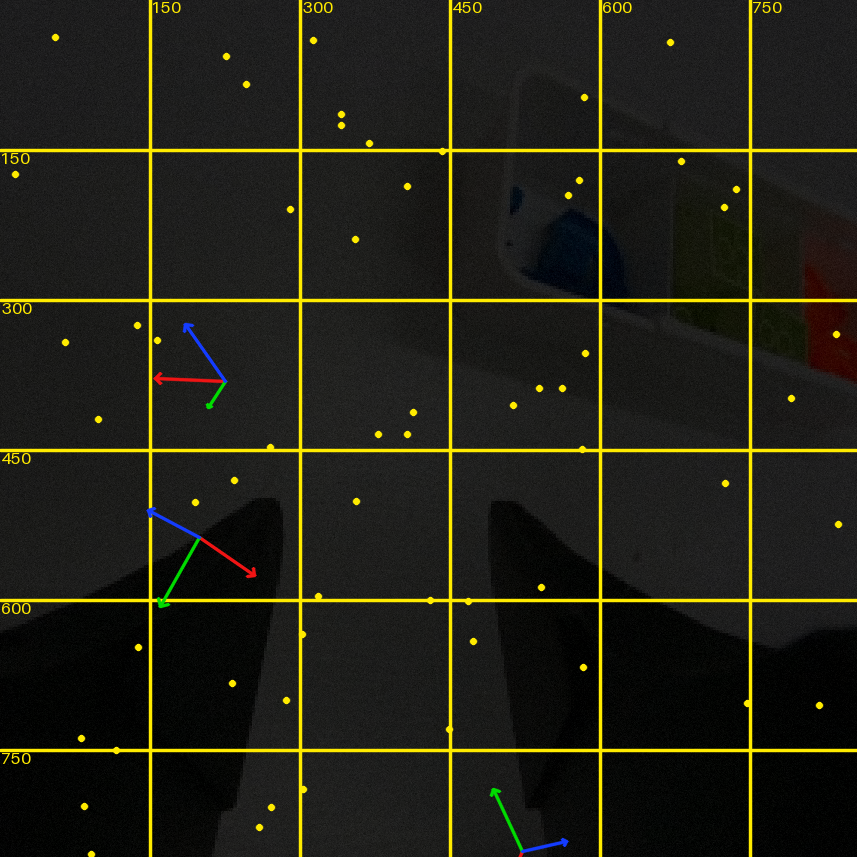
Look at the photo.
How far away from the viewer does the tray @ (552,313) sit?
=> 28.0 cm
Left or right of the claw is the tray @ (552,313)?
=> right
